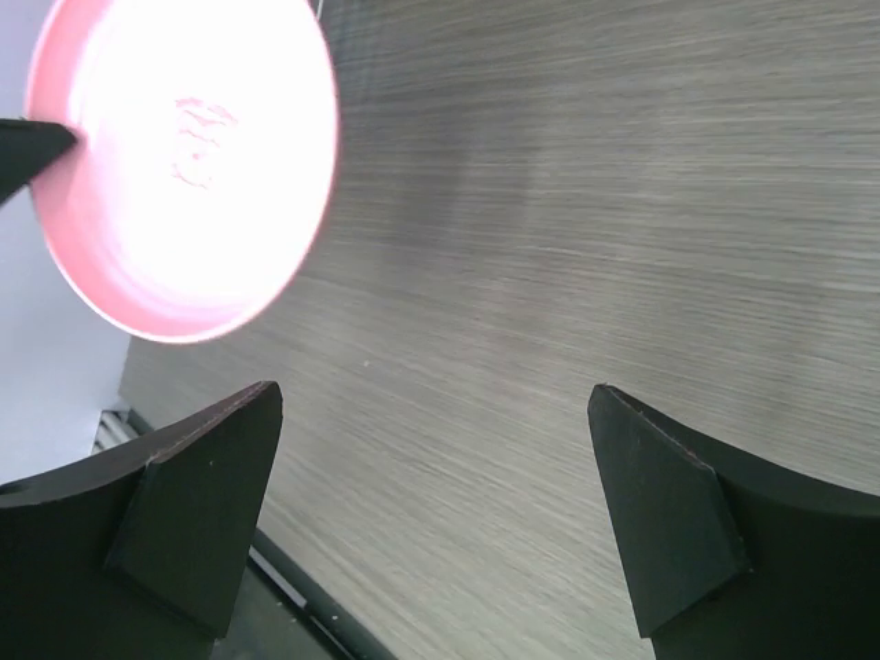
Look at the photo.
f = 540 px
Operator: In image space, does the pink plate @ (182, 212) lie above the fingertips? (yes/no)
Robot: Yes
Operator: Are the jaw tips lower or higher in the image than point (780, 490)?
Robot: Higher
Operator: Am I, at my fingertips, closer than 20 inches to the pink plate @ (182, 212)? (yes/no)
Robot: Yes
